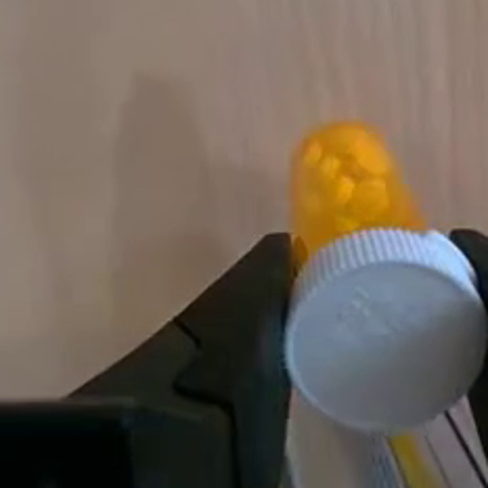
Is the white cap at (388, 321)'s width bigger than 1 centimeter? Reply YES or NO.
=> YES
